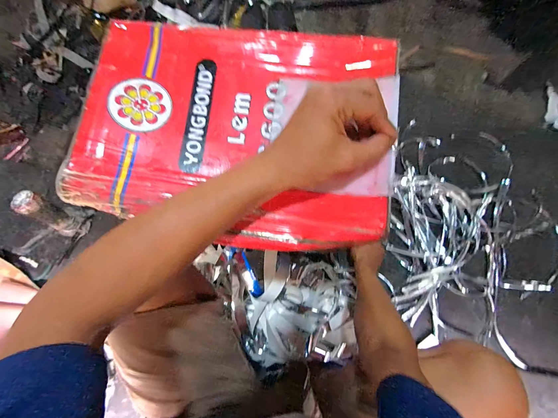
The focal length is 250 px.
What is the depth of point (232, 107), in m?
0.266
